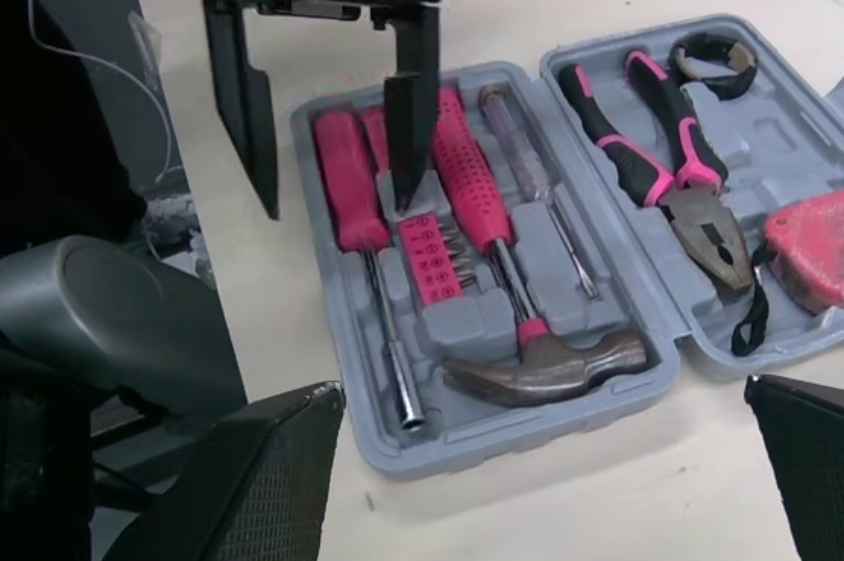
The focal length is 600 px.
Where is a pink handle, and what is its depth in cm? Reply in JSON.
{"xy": [463, 172], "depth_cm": 27.2}
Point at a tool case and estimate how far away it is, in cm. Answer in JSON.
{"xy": [791, 146], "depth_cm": 28.5}
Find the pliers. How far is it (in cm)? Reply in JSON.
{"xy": [706, 229], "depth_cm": 25.5}
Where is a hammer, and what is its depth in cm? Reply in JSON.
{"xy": [554, 373], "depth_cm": 22.0}
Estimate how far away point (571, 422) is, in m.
0.213
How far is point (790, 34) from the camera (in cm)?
35.5
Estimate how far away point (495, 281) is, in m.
0.252
